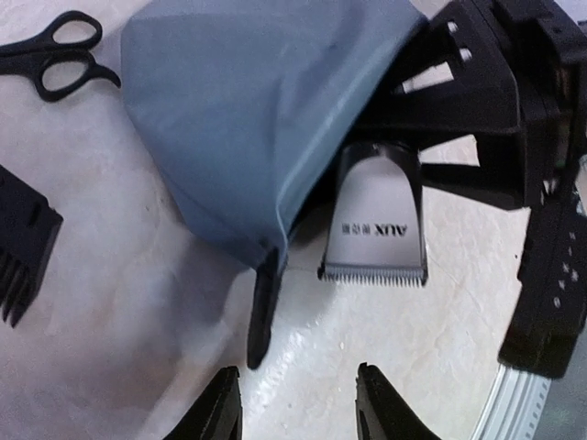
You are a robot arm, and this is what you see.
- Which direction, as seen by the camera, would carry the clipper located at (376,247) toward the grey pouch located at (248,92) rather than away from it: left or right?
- Left
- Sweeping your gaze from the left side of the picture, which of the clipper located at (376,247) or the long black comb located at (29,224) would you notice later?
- The clipper
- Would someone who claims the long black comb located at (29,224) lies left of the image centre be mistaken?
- No
